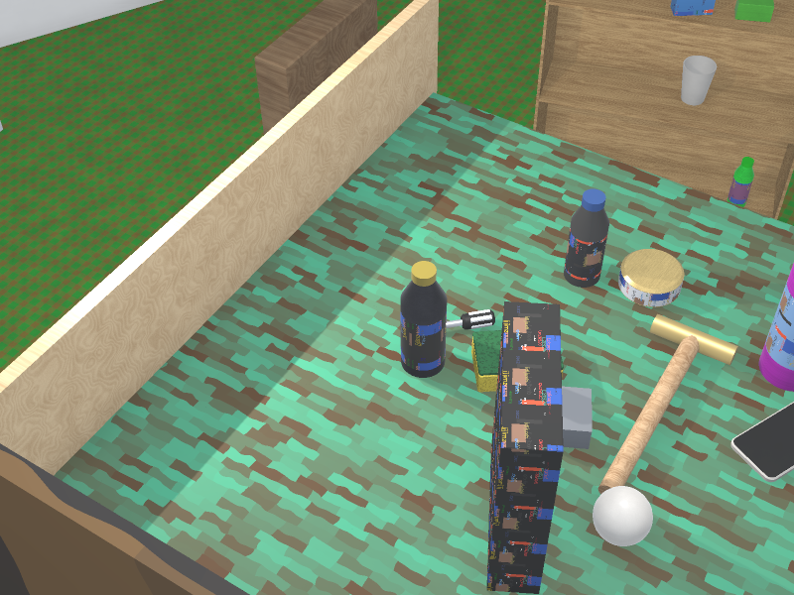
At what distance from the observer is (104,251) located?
9.552 feet

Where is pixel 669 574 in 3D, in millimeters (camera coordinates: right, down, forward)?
(303, 309, 1254)

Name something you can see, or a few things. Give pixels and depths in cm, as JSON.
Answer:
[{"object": "can", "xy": [651, 278], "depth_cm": 151.6}, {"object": "ball", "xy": [622, 516], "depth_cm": 123.5}]

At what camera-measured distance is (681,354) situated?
1.437 metres

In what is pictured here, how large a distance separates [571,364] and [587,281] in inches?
5.59

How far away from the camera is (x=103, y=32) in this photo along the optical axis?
3.586m

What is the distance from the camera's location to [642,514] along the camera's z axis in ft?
4.066

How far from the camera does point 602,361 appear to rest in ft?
4.802

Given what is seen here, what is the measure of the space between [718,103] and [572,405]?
5.573 feet

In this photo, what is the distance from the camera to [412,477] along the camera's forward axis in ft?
4.412

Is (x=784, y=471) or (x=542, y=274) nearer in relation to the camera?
(x=784, y=471)

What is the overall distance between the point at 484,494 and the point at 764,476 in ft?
1.090

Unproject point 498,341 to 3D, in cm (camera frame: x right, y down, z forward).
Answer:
(13.0, 5.6, 143.6)

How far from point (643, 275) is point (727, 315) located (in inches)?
4.93

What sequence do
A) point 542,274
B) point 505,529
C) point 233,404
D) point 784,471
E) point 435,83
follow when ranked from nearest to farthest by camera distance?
point 505,529 < point 784,471 < point 233,404 < point 542,274 < point 435,83

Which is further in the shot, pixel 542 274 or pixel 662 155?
pixel 662 155

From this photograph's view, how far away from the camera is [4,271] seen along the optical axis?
286.6cm

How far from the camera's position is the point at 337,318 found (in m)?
1.519
